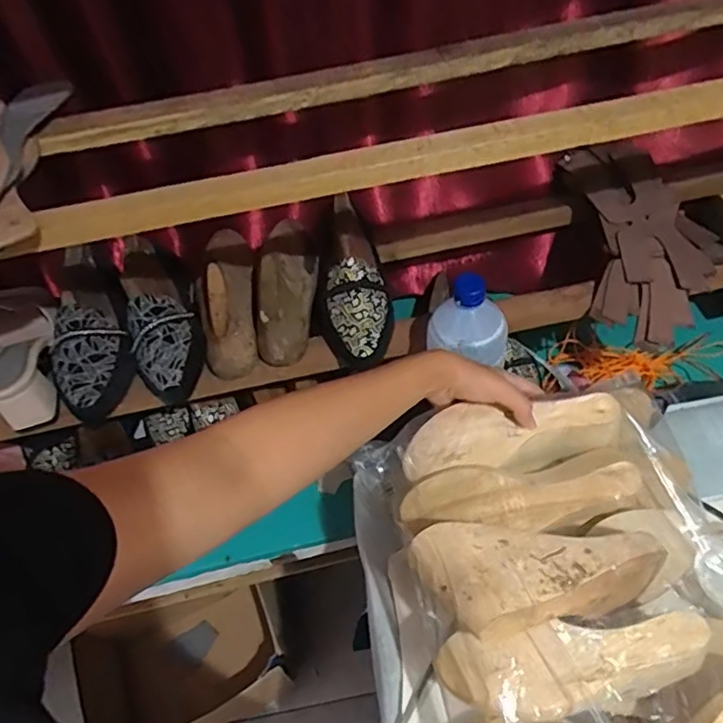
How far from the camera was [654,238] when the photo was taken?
712 mm

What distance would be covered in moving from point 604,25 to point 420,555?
0.581 m

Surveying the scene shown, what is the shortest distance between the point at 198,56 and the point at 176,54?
0.110 feet

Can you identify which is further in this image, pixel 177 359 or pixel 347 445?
pixel 177 359

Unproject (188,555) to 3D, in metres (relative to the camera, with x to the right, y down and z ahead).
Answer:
(-0.098, 0.111, 0.338)

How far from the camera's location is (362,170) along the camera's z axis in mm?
500

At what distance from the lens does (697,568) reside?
512 mm

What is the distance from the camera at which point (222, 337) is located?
65.1 cm

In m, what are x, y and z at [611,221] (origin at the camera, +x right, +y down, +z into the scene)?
(0.317, -0.175, 0.734)

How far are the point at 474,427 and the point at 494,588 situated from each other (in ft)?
0.559

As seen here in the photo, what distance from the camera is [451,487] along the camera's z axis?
0.509 metres

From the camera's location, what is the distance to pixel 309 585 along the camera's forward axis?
1.357 m

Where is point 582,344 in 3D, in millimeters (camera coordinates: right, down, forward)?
(333, -25, 866)

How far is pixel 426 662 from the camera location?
509 mm

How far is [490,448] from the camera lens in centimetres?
53.2

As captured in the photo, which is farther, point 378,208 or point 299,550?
point 378,208

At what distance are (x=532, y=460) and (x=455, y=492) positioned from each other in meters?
0.092

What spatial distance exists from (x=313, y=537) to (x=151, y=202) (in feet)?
1.503

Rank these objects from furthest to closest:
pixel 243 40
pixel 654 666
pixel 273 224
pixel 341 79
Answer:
pixel 243 40, pixel 273 224, pixel 341 79, pixel 654 666

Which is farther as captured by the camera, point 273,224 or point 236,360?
point 273,224

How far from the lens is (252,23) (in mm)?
908

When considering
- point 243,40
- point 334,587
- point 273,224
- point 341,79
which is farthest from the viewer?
point 334,587

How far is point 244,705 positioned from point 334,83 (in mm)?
1065
